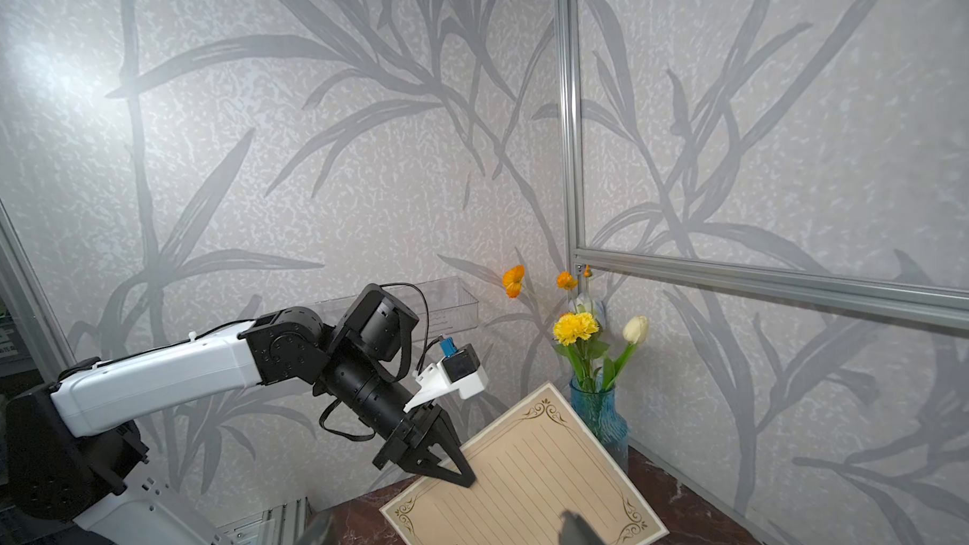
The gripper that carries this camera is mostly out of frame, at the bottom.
To be aimed dead at the stationery paper at (480, 534), I should move in my camera view down.
Only counting the approach direction, the stationery paper at (480, 534) is forward of the fingertip plane by 20.6 cm.
Centering the tool tip on the stationery paper at (480, 534) calls for a sideways translation of 3.8 cm to the right.
